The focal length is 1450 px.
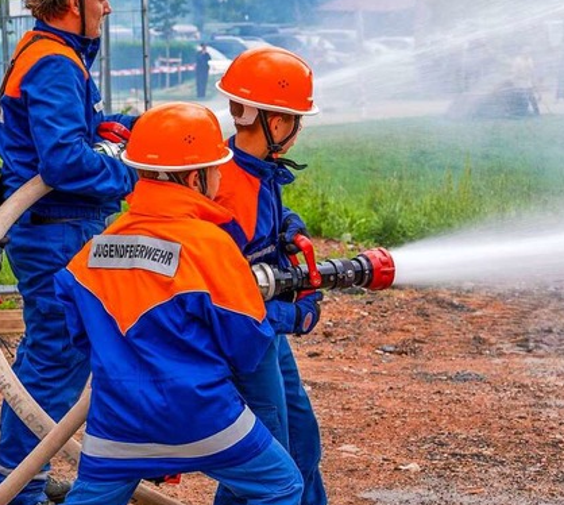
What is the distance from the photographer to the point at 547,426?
268 inches

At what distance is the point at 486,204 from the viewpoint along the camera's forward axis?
41.4 ft

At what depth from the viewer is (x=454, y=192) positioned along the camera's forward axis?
502 inches

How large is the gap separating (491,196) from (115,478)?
379 inches

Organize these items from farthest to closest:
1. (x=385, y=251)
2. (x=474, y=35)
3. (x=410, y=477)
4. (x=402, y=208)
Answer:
(x=474, y=35), (x=402, y=208), (x=410, y=477), (x=385, y=251)

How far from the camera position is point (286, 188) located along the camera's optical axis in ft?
43.6

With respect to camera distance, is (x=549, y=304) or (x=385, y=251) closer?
(x=385, y=251)

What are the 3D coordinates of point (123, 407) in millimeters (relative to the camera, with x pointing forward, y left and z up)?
(4051, 445, -434)

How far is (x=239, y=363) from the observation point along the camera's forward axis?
13.5 feet

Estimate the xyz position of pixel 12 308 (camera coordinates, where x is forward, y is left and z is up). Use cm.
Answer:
(887, 165, -34)

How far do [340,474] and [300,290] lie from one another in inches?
70.8

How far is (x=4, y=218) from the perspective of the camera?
16.2ft

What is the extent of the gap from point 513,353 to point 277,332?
4222 millimetres

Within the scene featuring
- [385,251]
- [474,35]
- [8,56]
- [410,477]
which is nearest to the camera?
[385,251]

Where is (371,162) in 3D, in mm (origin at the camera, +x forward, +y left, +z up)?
(18072, -1111, 1111)

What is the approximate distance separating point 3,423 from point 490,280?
5743 millimetres

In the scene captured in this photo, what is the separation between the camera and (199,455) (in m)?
4.12

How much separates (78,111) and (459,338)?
4.27 metres

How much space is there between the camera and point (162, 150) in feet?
13.5

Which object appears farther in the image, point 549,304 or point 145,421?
point 549,304

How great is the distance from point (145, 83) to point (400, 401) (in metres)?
2.38

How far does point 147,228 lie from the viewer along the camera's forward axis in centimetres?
407
